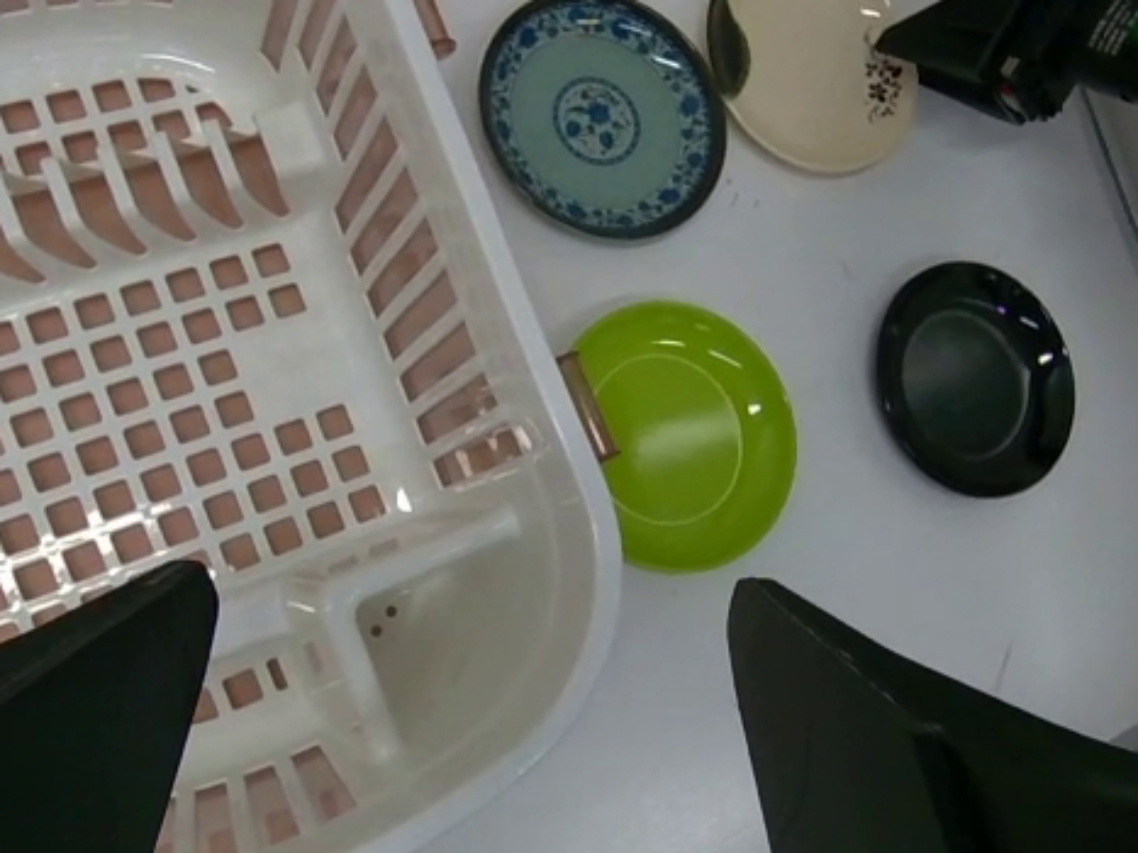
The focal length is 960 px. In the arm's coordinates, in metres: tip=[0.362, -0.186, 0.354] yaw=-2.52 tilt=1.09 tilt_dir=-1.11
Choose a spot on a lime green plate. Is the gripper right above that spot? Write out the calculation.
Lime green plate: at (690, 398)
Going straight down, the gripper lands at: (304, 628)
Offset right in the picture ≈ 0.216 m
Offset up in the picture ≈ 0.133 m
Picture right, in the arm's axes = (cos(yaw), sin(yaw)) = (cos(-2.52), sin(-2.52)) = (-0.813, -0.582)
Picture up, in the arm's axes = (-sin(yaw), cos(yaw)) = (0.582, -0.813)
Move = offset right × picture right + offset up × picture up = 0.216 × (-0.813, -0.582) + 0.133 × (0.582, -0.813) = (-0.098, -0.234) m
New position = tip + move = (0.362, -0.186) + (-0.098, -0.234) = (0.264, -0.420) m
Distance to move = √((-0.098)² + (-0.234)²) = 0.254 m
Lined up (within 0.02 m)? 0.254 ≥ 0.02, so no
